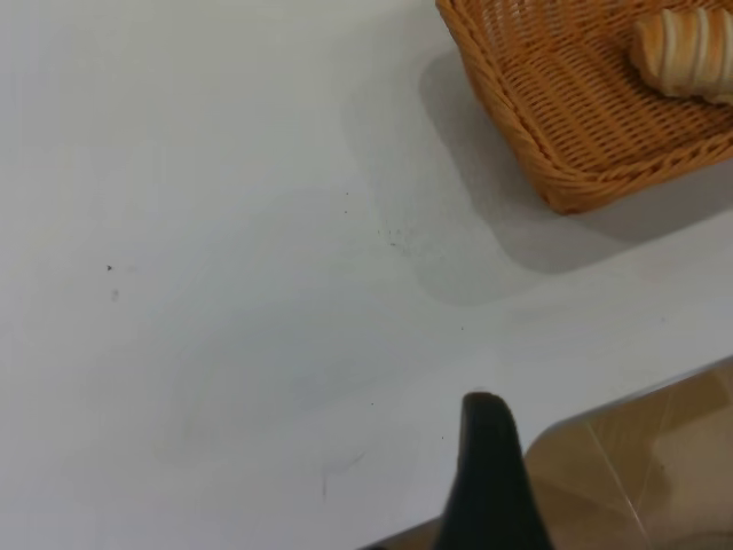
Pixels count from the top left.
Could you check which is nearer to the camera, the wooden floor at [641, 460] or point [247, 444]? point [247, 444]
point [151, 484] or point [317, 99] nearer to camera point [151, 484]
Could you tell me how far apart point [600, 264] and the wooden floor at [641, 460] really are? 1.070 m
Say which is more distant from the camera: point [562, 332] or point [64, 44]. point [64, 44]
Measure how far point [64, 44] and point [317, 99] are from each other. 0.217 m
